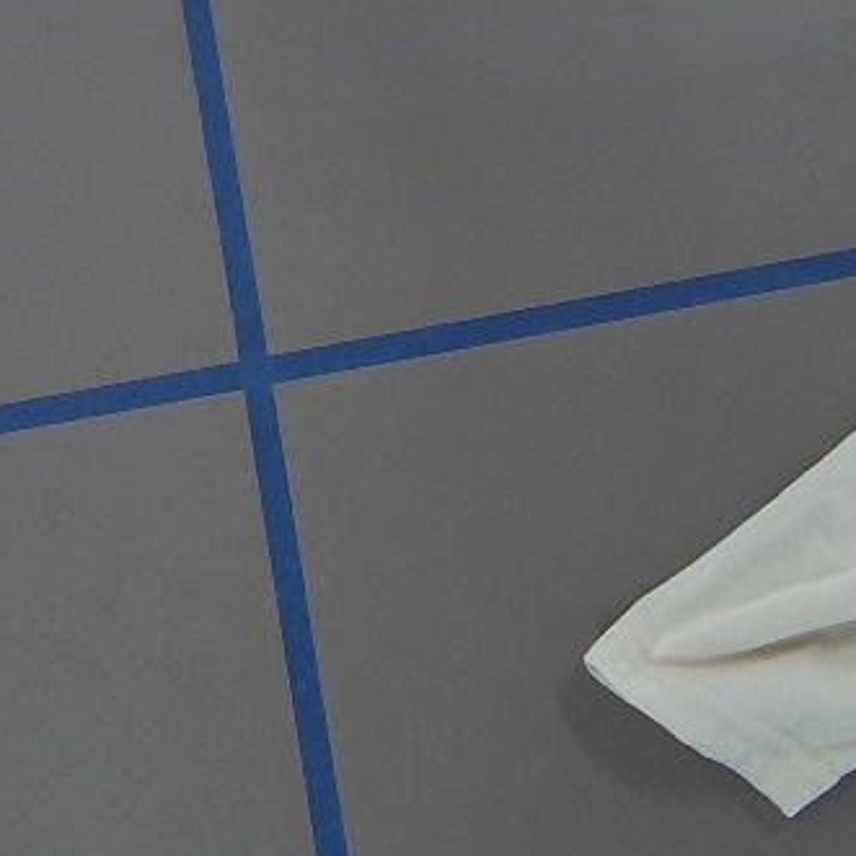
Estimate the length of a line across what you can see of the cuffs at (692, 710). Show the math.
Real size ≈ 8.5 cm
Endpoints: (592, 645), (820, 792)
Size in the image = √((820 − 592)² + (792 − 645)²) = 271 px
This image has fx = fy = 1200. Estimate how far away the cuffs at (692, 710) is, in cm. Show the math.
Distance from the camera = focal length × real size ÷ size in the image = 1200 × 8.5 ÷ 271 = 37.6 cm
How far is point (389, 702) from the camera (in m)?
0.390
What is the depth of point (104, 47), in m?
0.430
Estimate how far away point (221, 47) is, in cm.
43.1
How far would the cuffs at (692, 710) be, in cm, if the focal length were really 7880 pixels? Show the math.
Distance from the camera = focal length × real size ÷ size in the image = 7880 × 8.5 ÷ 271 = 247.2 cm
